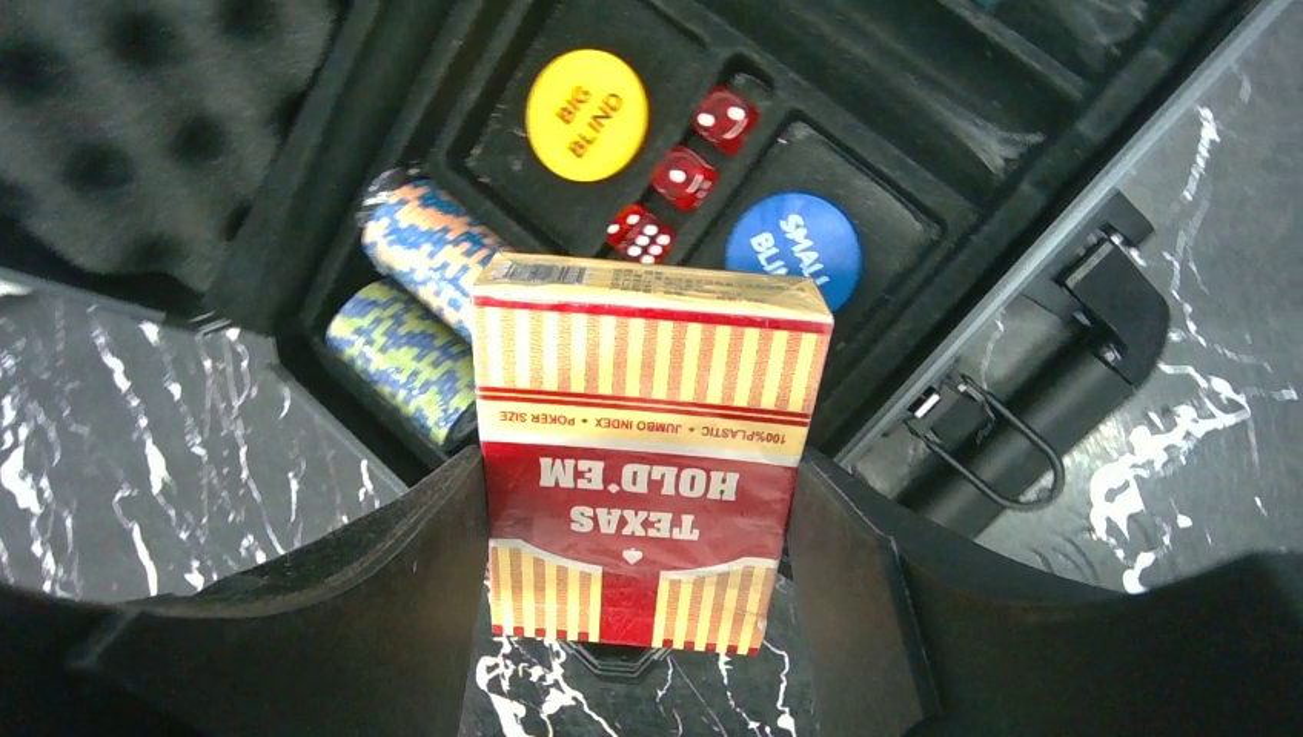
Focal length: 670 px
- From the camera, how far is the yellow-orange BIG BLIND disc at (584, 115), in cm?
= 25.7
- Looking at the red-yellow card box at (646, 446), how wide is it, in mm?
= 62
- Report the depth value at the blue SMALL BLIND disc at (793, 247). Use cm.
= 24.3
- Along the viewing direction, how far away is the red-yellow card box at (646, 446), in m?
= 0.130
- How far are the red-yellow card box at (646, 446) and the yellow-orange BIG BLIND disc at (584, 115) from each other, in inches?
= 6.8
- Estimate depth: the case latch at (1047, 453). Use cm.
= 21.7
